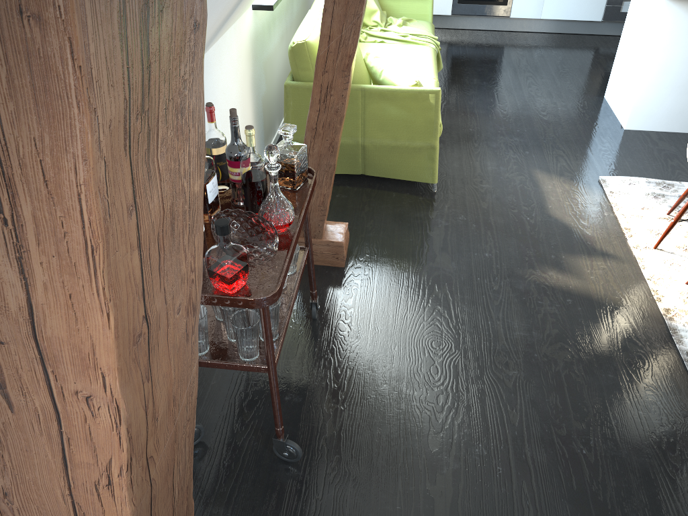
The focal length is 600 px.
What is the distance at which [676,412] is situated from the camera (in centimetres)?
220

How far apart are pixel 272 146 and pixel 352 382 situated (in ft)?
3.37

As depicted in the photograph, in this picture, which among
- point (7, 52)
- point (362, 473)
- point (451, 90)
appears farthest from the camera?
point (451, 90)

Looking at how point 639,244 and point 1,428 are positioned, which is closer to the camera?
point 1,428

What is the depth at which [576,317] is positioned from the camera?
262cm

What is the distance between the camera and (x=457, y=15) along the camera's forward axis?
6.09 meters

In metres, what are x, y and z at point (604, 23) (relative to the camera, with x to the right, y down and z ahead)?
(2.61, -2.35, 5.97)

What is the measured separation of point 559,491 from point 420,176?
77.7 inches

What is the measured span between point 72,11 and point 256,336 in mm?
1637

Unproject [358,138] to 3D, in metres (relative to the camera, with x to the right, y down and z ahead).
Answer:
(0.08, -0.67, 3.35)

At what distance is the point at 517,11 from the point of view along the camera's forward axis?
19.5 ft

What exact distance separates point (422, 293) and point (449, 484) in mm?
976

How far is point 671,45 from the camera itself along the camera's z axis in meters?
3.85

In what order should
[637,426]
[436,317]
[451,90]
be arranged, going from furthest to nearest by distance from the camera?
[451,90] > [436,317] > [637,426]

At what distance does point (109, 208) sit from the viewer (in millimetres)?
257

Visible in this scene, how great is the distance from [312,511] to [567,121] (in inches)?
136

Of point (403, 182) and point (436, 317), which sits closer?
point (436, 317)

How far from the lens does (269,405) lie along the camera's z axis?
2.21 meters

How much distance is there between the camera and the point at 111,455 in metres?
0.36

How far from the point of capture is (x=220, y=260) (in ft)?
5.11

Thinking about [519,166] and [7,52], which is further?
[519,166]

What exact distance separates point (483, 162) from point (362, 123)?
0.93 m

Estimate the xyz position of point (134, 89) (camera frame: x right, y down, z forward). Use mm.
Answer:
(-92, -74, 262)
